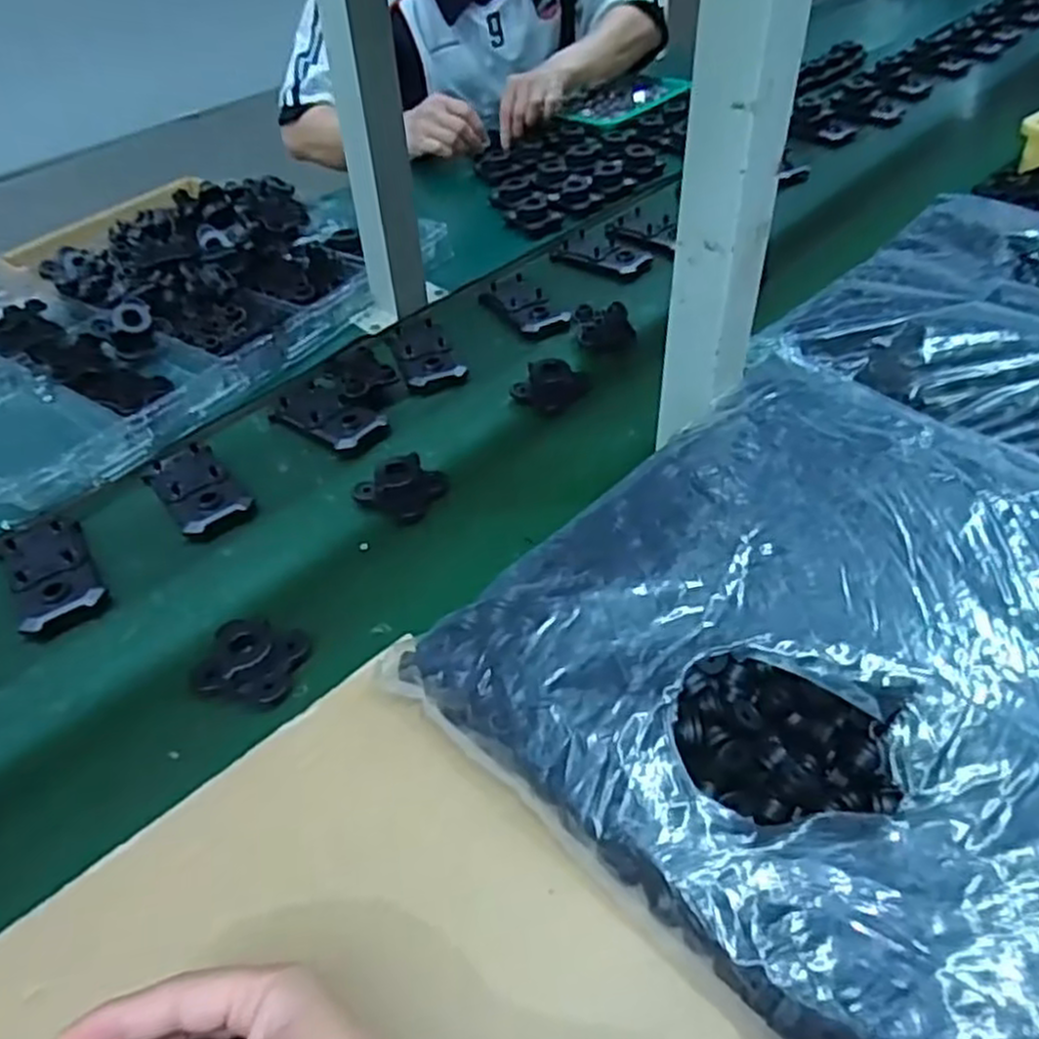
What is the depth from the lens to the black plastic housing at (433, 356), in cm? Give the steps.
Edge pixels: (413, 320), (444, 389)
Real size across the view ~ 6.8 cm
Size in the image = sqrt((444 - 413)**2 + (389 - 320)**2) = 76 px
Focal length ~ 770 px
Distance = focal length * real size / size in the image = 770 * 6.8 / 76 = 68.9 cm
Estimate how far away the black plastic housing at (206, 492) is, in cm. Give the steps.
Edge pixels: (172, 453), (228, 530)
Real size across the view ~ 7.2 cm
Size in the image = sqrt((228 - 172)**2 + (530 - 453)**2) = 95 px
Distance = focal length * real size / size in the image = 770 * 7.2 / 95 = 58.4 cm
